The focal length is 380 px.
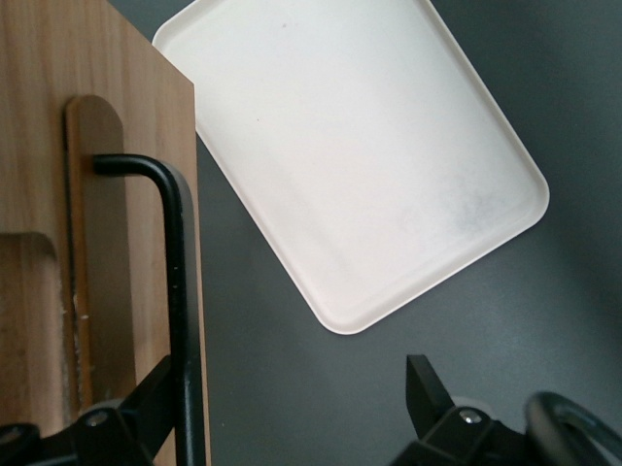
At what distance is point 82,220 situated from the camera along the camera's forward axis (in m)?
0.127

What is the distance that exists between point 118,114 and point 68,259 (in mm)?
69

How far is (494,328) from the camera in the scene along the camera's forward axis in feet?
1.280

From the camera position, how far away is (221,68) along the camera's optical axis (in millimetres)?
392

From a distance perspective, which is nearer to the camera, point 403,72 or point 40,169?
point 40,169

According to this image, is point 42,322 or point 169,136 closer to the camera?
point 42,322

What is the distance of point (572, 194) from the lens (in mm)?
376

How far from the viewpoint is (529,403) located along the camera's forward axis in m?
0.386

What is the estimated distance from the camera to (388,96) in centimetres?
38.3

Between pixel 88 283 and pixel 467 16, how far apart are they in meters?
0.410

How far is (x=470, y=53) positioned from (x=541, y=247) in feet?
0.688

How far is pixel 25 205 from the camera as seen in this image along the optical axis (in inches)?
4.40

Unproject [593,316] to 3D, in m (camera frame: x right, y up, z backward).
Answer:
(0.286, -0.085, -0.382)

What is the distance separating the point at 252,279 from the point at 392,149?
0.201m

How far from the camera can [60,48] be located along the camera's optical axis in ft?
0.422

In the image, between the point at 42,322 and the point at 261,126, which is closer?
the point at 42,322

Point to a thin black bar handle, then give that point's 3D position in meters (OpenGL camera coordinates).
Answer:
(177, 281), at (-0.046, -0.016, -0.124)

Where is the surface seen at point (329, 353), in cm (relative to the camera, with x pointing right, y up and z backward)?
(1.5, -13.1, -40.4)
